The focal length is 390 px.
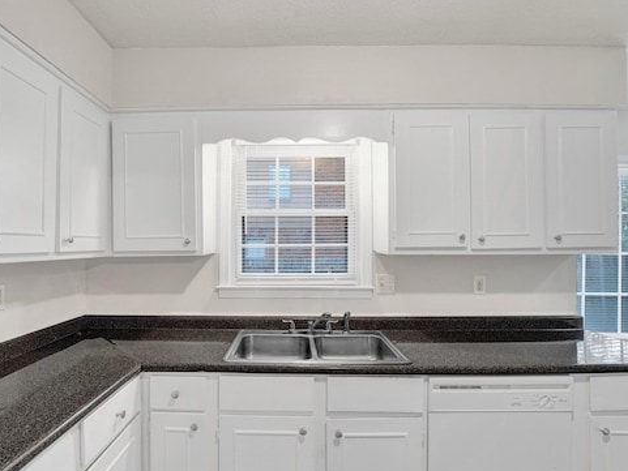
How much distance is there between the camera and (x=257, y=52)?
2.10 meters

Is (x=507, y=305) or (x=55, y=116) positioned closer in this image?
(x=55, y=116)

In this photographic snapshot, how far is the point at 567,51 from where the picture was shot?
2.21 metres

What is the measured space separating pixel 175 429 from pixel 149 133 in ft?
4.84

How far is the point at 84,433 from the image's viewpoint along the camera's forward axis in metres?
1.22

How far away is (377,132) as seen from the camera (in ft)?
6.83

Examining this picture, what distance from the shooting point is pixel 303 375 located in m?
1.70

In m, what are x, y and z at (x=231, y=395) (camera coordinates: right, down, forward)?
(-0.37, 0.71, 1.68)

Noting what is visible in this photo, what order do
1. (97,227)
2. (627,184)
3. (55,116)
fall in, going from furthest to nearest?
1. (627,184)
2. (97,227)
3. (55,116)

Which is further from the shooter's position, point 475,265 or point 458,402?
point 475,265

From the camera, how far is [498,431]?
175cm

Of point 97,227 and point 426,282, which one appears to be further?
point 426,282

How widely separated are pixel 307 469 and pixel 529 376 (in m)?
1.05

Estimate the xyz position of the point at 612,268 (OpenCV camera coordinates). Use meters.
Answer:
(2.38, 0.26, 3.30)

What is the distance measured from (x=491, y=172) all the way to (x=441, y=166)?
260 millimetres

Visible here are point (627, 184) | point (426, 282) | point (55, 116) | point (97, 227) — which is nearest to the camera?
point (55, 116)

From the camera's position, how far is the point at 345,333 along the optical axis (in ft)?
7.20

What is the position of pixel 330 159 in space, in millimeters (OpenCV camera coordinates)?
(99, -481, 2455)

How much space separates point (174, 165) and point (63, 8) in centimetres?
82

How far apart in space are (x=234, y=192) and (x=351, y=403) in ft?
4.57

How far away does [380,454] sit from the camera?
1.70 meters

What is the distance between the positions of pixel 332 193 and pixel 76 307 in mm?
1672

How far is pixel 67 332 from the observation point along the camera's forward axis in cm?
201
